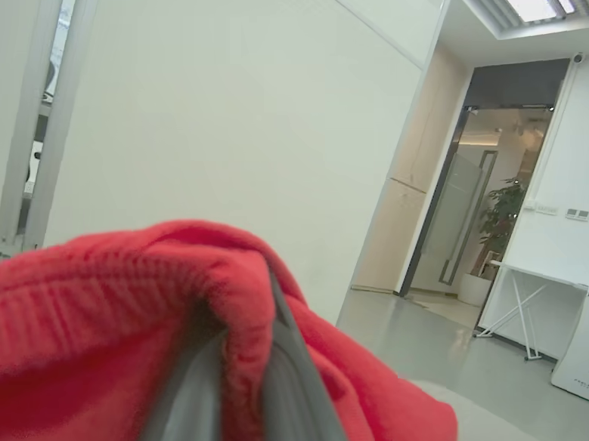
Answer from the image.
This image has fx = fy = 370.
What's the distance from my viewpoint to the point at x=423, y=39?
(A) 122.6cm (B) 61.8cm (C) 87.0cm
(A)
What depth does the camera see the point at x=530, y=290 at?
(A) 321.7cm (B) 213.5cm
(A)
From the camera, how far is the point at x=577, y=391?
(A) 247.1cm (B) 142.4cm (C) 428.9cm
(A)
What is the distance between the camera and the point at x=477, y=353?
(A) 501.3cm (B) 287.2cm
(B)
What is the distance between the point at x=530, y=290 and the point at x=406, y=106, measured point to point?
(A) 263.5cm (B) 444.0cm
(A)
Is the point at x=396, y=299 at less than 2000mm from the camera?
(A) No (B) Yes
(A)
